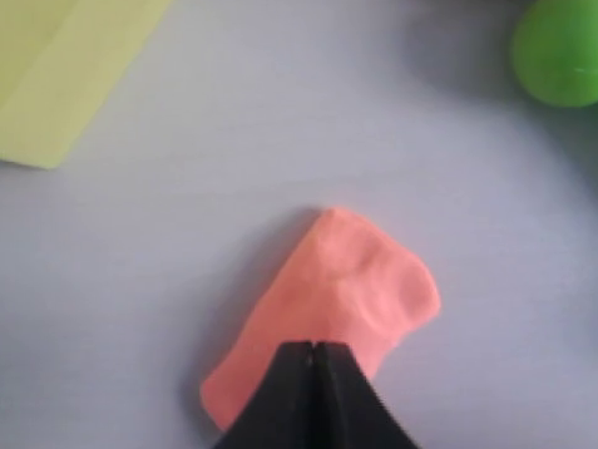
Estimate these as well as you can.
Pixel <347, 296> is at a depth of 148 mm.
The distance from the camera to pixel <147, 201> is 157 mm.
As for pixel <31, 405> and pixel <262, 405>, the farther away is pixel <31, 405>.
